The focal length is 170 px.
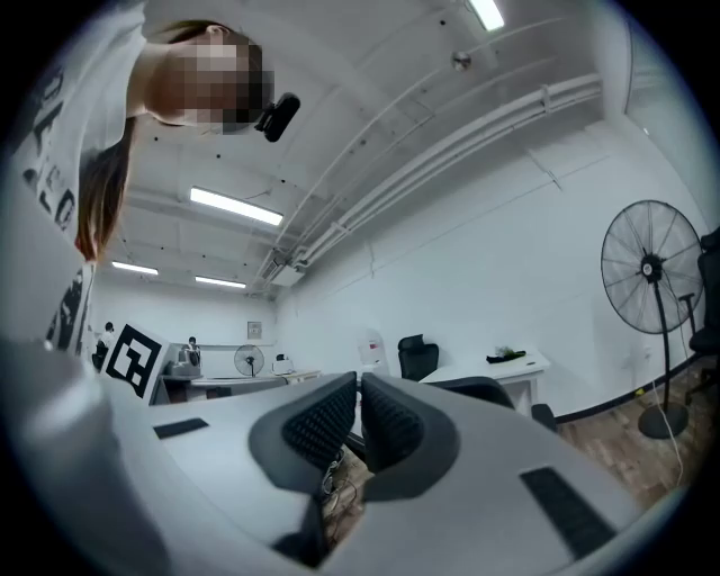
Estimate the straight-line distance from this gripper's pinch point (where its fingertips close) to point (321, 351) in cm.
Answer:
336.7

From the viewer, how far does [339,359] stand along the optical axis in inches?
107.94

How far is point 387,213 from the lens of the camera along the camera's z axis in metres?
2.536

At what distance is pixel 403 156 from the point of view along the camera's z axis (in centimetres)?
230.3

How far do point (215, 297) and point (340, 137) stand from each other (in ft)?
16.725

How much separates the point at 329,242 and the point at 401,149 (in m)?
1.927

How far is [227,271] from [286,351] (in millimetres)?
2774

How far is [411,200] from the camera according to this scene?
2244 mm

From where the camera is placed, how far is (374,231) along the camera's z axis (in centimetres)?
269.1

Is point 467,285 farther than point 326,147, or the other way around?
point 326,147

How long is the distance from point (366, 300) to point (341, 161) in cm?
231.0

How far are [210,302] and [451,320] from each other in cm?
573.5

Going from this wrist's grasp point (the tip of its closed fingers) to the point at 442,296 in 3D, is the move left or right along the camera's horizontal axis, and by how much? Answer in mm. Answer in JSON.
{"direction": "right", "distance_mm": 895}

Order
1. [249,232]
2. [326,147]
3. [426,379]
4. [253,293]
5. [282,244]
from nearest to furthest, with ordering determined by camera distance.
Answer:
[426,379] < [326,147] < [249,232] < [282,244] < [253,293]

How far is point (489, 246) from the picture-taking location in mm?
1442

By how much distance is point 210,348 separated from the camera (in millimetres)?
3495

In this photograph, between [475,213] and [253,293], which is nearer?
[475,213]

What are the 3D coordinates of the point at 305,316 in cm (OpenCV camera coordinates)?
(-131.1, 70.9, 378.9)

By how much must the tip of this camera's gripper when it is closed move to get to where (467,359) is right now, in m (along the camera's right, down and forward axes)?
(1.058, 0.673, 1.329)

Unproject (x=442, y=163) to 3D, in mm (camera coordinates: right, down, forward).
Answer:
(910, -1379, 1537)

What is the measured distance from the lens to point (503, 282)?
1312 millimetres

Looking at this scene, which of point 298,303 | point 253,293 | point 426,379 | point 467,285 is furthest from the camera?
point 253,293

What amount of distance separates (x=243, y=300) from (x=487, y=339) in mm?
5896

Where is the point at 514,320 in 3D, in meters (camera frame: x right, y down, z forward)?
(1.378, 0.304, 1.193)

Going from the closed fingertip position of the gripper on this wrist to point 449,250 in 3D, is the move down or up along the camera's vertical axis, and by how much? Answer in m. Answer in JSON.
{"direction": "up", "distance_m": 0.462}

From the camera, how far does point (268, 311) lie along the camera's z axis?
5181mm

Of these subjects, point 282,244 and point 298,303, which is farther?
point 298,303
